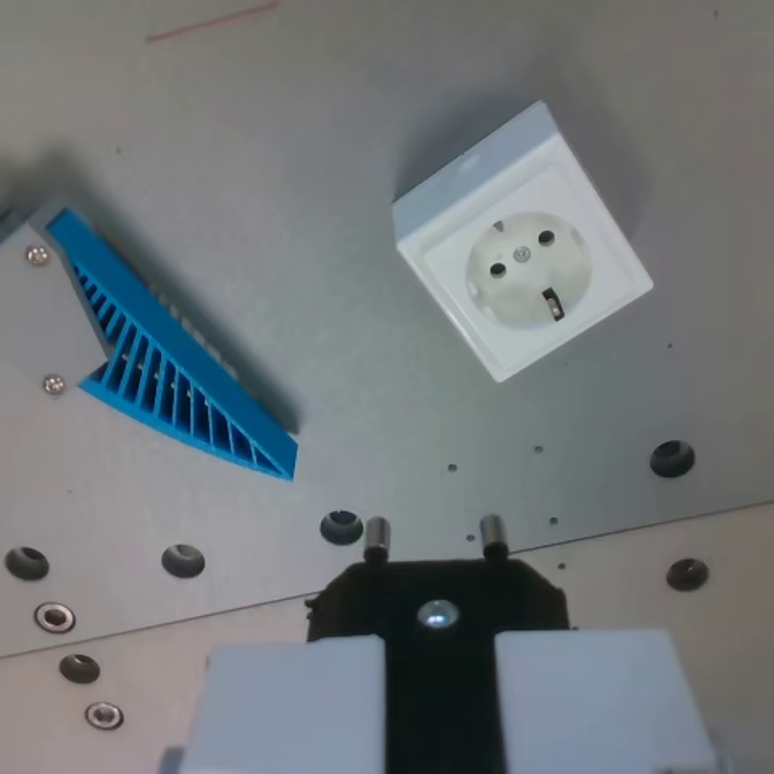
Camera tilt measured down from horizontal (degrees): 63
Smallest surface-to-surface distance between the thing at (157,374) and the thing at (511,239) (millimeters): 84
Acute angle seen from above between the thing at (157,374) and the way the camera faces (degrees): 44
